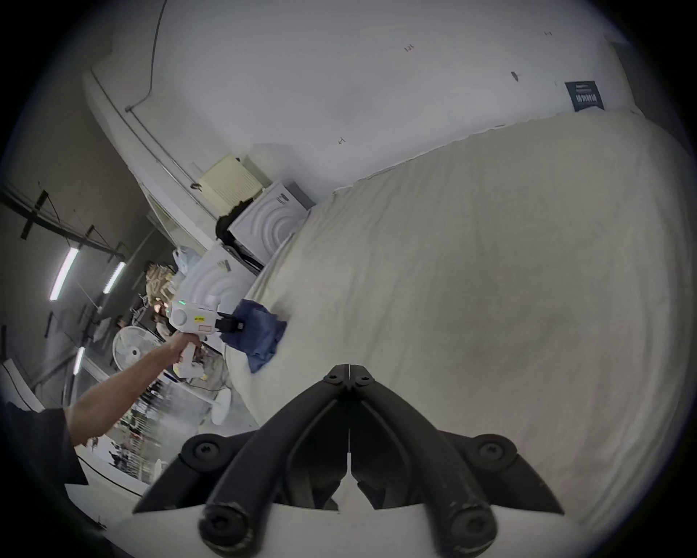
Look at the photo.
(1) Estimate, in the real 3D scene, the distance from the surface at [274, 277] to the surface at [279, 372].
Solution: around 540 mm
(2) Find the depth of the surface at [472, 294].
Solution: around 256 mm
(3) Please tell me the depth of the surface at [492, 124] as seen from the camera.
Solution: around 574 mm
